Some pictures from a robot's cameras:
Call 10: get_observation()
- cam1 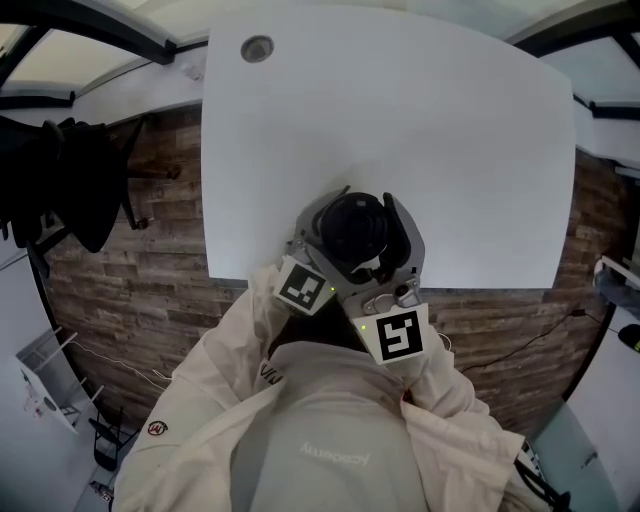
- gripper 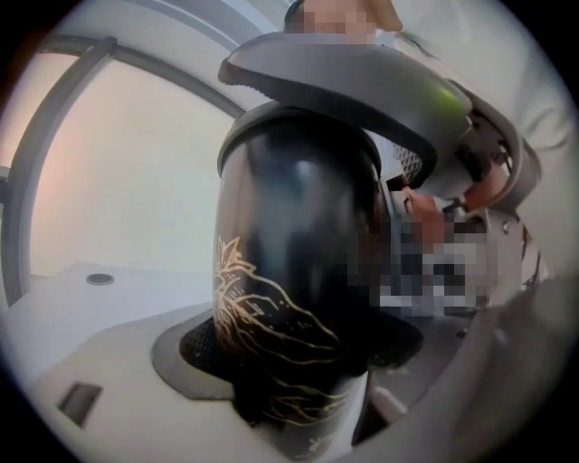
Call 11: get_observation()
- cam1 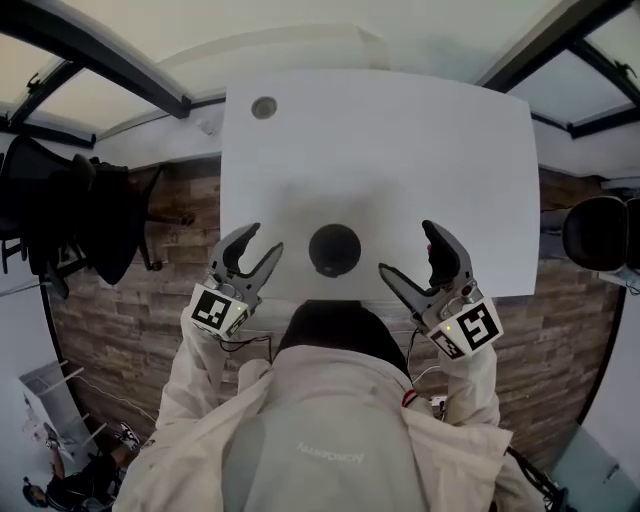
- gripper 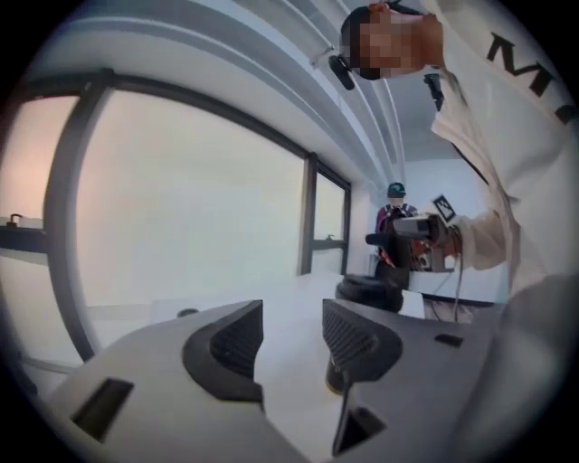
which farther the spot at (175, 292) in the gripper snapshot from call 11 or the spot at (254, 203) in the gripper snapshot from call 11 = spot at (254, 203) in the gripper snapshot from call 11
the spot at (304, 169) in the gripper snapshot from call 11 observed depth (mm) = 1295
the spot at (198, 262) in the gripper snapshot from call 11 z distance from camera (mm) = 709
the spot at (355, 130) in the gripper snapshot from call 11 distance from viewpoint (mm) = 1107
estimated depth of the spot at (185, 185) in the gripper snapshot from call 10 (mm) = 638
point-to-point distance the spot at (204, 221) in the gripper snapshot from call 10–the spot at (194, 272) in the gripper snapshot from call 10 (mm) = 312
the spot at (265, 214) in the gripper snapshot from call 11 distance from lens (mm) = 1028
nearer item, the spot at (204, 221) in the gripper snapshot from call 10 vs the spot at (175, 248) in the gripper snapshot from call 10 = spot at (175, 248) in the gripper snapshot from call 10
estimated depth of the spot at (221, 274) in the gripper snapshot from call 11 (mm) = 806
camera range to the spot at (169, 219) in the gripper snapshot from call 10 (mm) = 577
